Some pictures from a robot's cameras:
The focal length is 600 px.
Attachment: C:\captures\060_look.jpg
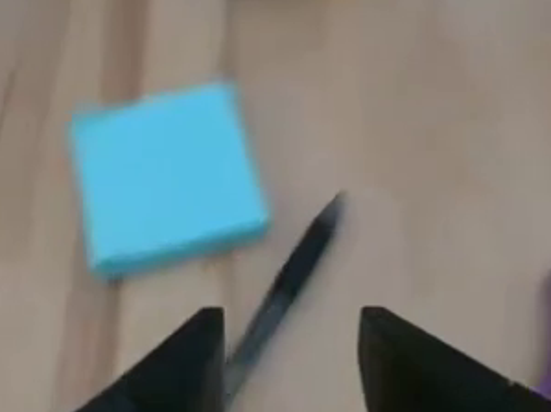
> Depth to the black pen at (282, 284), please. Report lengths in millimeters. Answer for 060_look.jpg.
244
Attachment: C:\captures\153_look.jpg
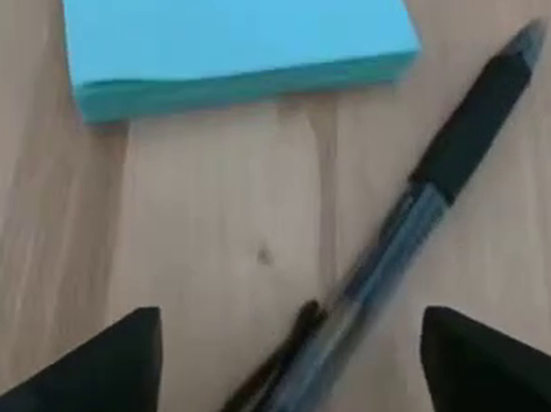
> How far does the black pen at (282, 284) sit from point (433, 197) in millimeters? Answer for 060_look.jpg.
77
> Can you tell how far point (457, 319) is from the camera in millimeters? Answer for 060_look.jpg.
239
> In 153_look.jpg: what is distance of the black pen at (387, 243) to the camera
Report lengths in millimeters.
128
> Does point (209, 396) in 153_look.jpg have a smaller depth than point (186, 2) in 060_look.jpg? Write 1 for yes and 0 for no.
1
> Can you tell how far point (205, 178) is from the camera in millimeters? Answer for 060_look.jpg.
261
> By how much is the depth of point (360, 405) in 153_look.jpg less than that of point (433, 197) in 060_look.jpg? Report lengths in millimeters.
146
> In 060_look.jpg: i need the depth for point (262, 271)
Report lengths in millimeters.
252
